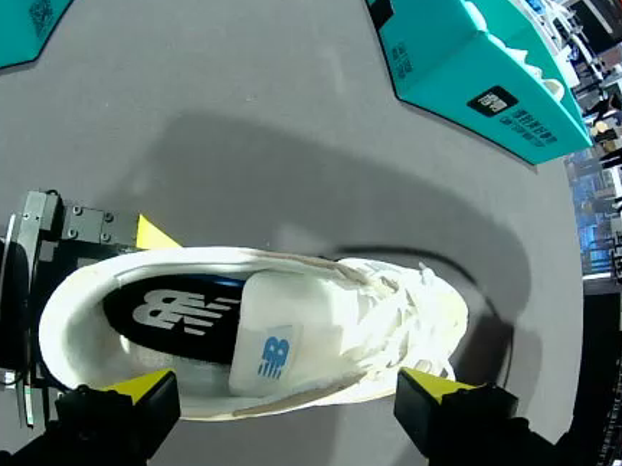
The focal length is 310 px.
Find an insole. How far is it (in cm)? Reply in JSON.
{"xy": [183, 315], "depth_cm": 16.8}
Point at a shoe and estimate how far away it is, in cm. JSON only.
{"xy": [262, 332], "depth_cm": 13.0}
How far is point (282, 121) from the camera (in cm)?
24.9
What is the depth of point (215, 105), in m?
0.230
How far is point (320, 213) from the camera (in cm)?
25.0
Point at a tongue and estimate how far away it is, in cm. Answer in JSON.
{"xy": [298, 318], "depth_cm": 13.6}
